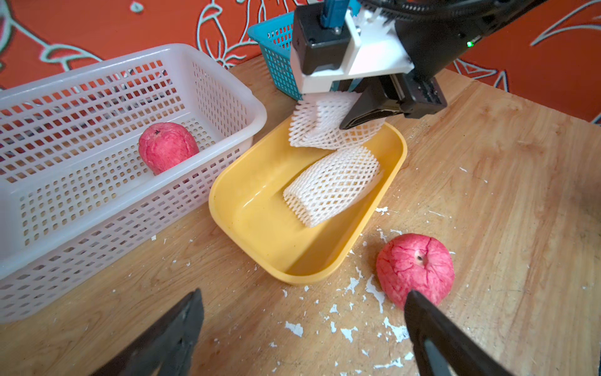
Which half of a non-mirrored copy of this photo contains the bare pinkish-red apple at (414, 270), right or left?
right

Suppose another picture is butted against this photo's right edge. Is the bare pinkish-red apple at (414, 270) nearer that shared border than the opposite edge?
yes

